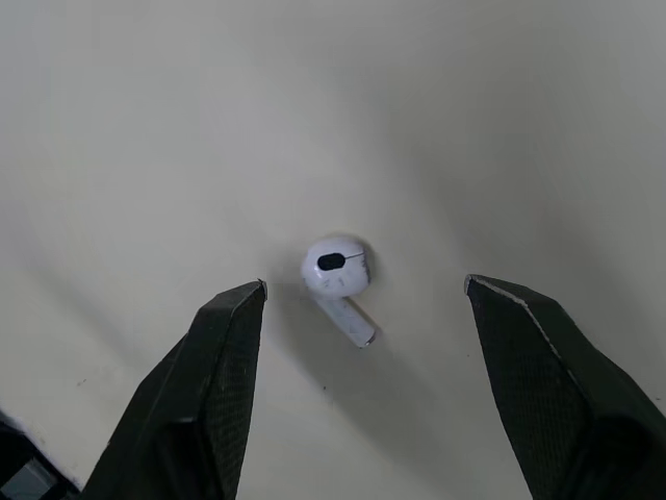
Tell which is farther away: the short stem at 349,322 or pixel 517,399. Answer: short stem at 349,322
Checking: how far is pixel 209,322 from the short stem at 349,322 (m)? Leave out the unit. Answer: 0.046
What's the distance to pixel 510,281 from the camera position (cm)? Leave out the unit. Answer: 10.5
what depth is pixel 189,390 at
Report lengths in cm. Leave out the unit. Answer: 6.2
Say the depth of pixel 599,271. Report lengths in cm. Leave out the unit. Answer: 10.1
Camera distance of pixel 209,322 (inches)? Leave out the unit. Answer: 2.9
